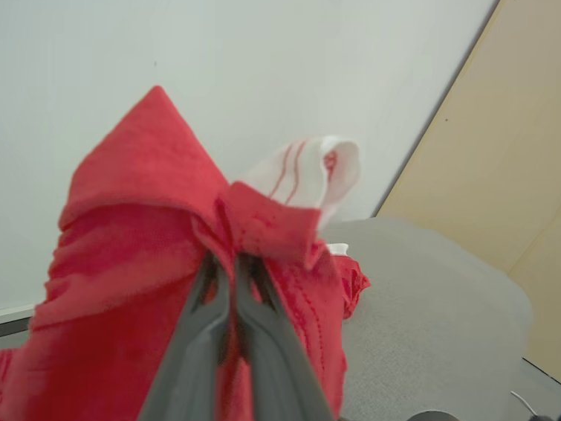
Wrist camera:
The seat near (x=438, y=300) has a depth from the camera of 810 millimeters.
From the viewpoint of this photo, pixel (x=545, y=23) is 1341 millimeters away.
Pixel (x=270, y=120) lies at a distance from the seat near (x=438, y=300) of about 563 millimeters.
Of pixel (x=120, y=17) and pixel (x=280, y=48), the more remote from the camera is pixel (x=280, y=48).
